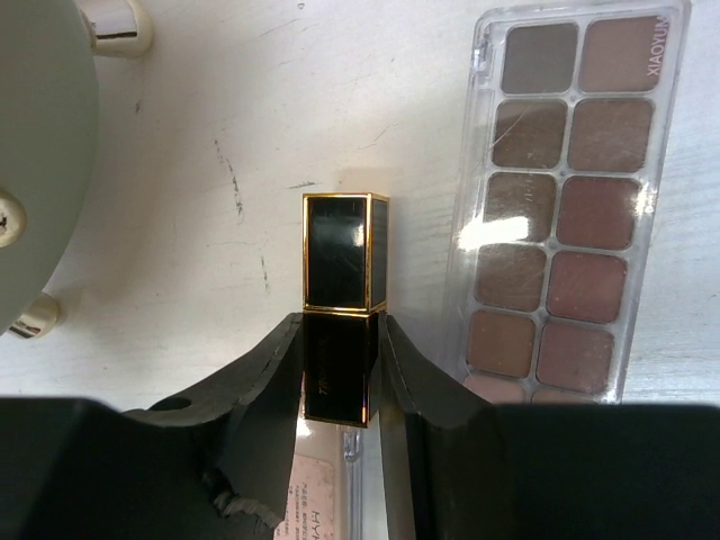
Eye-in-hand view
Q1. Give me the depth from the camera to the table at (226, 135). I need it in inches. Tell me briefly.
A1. 7.1 in or so.

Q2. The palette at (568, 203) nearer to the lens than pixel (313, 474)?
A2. Yes.

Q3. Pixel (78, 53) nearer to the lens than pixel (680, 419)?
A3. No.

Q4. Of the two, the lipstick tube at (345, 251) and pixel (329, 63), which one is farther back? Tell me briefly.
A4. Probably pixel (329, 63).

